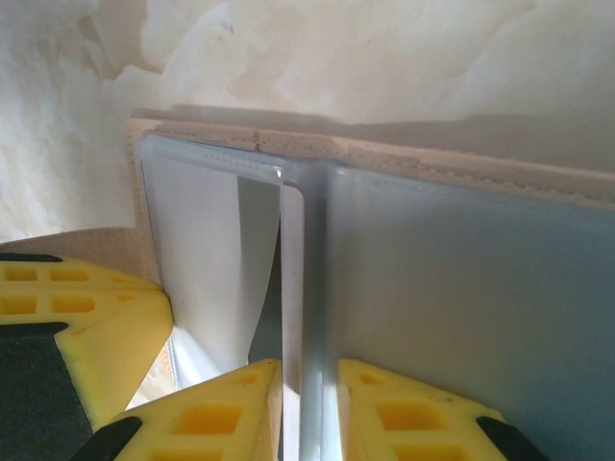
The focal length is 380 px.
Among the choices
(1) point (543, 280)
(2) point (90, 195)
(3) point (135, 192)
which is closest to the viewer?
(1) point (543, 280)

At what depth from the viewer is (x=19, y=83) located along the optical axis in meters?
0.167

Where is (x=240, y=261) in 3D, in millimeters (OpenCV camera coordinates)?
(-18, 7, 102)

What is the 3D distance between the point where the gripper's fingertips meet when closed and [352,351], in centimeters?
1.3

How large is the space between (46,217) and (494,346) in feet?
0.700

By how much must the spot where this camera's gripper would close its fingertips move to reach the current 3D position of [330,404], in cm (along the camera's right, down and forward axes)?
(0.5, 0.8, 0.3)

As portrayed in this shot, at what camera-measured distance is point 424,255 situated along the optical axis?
7.3 cm

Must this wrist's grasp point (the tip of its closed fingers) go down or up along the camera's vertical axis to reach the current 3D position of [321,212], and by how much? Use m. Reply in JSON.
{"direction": "up", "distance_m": 0.040}

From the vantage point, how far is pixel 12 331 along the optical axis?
83 mm

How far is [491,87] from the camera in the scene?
0.062 metres

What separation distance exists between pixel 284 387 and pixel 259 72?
0.079 m

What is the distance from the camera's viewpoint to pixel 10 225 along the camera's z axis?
0.235m

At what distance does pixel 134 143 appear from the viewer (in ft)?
0.419

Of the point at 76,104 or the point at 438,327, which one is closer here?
the point at 438,327

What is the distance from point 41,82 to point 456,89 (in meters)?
0.167

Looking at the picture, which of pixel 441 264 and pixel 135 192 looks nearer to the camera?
pixel 441 264

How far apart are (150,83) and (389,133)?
7.9cm

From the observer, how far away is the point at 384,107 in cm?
7.4

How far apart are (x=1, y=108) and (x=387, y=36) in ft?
0.680

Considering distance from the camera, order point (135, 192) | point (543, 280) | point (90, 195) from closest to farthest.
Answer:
point (543, 280) < point (135, 192) < point (90, 195)

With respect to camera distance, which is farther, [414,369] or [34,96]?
[34,96]

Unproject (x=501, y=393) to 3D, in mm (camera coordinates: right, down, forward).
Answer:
(37, 31, 72)

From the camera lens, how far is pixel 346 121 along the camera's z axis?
0.260 feet

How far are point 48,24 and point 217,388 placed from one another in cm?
14.8

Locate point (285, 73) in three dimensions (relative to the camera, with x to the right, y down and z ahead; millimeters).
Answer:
(-5, -36, 85)

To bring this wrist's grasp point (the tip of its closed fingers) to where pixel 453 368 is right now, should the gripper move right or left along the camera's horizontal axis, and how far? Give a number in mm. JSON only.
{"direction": "right", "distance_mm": 29}

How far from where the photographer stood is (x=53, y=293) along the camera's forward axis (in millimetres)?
103
